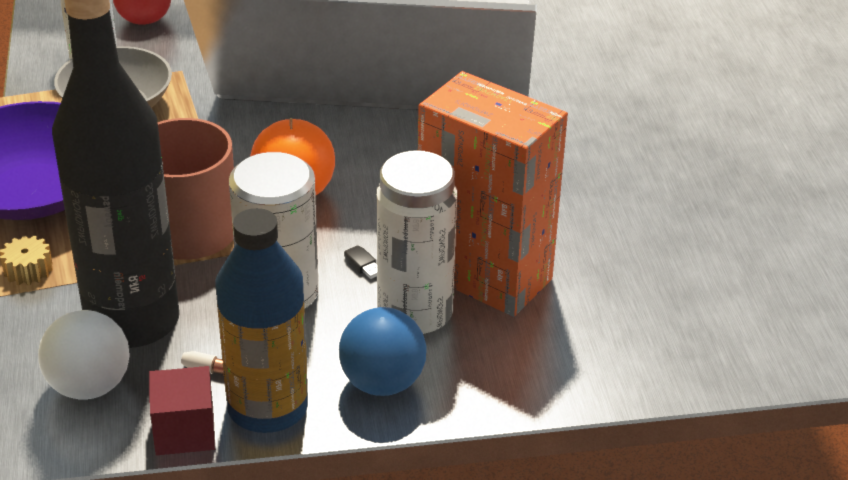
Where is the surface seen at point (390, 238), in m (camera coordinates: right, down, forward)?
(-0.025, -0.001, 1.136)

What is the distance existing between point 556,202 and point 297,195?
0.688 feet

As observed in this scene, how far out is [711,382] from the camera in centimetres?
116.0

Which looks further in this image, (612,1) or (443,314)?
(612,1)

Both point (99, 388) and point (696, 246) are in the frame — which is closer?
point (99, 388)

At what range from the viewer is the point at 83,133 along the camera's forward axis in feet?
3.47

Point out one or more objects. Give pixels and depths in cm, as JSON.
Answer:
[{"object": "laptop", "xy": [360, 48], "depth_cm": 134.1}, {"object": "mug", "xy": [198, 191], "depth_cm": 122.2}]

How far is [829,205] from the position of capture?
1337 millimetres

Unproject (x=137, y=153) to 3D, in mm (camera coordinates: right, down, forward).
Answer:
(-205, -62, 1074)

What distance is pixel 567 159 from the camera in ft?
4.54

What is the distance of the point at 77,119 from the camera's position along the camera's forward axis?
105.7cm

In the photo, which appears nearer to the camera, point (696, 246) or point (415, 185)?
point (415, 185)

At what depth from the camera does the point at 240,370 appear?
1.07 m

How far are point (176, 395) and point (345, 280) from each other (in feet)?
0.71

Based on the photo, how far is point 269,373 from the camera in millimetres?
1073

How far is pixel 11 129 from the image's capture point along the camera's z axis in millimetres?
1366

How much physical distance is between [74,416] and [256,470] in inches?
5.74

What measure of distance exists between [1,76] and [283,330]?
6.769 ft
